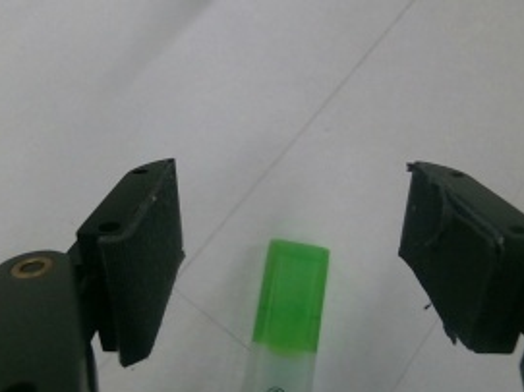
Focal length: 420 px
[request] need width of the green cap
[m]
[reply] Around 0.023 metres.
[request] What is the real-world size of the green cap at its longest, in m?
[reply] Around 0.040 metres.
